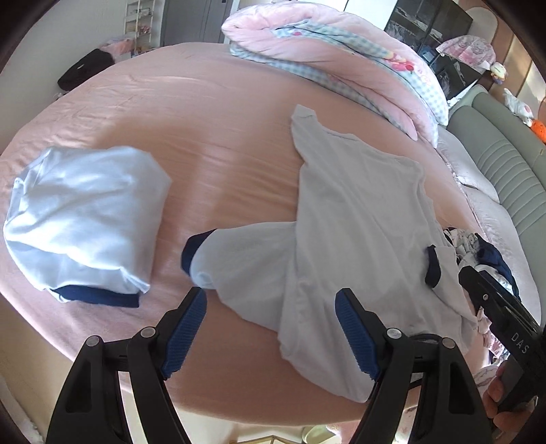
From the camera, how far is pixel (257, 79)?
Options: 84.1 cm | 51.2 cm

51.2 cm

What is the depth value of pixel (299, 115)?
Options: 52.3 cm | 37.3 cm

37.3 cm

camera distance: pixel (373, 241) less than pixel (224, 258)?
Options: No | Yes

No

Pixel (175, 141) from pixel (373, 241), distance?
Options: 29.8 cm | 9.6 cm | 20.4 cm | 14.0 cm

29.8 cm

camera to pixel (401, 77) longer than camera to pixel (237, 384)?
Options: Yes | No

Yes

